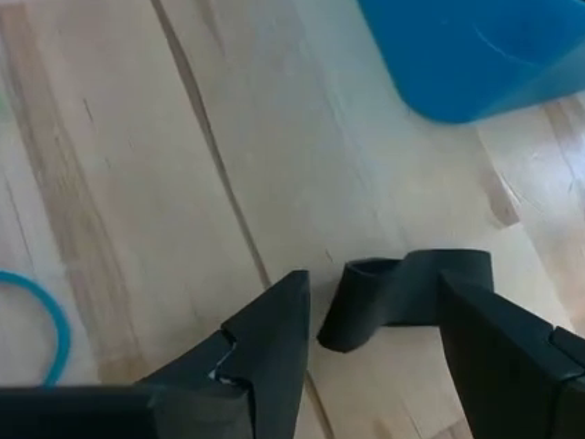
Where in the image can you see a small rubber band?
(402, 300)

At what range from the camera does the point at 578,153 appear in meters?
0.16

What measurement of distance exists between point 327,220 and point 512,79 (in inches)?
2.47

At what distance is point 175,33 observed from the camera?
13.9 centimetres

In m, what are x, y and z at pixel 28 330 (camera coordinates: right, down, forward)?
(-0.061, 0.026, 0.111)

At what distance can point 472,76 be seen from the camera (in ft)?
0.38

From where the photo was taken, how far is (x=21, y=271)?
0.374 feet

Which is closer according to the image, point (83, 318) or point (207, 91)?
point (83, 318)

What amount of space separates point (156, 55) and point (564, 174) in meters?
0.14

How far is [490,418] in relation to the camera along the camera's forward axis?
0.08 metres

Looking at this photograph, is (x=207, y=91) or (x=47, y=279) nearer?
(x=47, y=279)

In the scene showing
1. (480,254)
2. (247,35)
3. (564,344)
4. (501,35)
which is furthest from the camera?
(247,35)

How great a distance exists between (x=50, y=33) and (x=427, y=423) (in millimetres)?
150

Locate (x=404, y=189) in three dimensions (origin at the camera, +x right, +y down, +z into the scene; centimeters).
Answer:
(3.6, -0.9, 13.9)

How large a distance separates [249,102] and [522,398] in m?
0.11

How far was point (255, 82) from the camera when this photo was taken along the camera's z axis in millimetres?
140

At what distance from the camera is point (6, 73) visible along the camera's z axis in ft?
0.41

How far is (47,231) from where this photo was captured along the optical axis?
0.385ft
